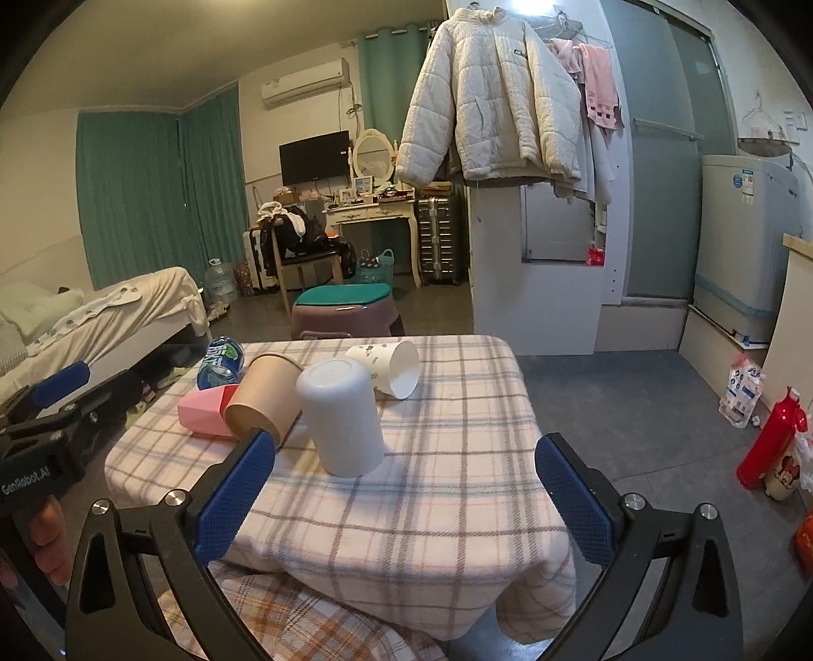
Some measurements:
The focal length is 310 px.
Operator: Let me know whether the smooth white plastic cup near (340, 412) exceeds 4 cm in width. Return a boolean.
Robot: true
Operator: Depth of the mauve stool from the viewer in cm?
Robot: 89.5 cm
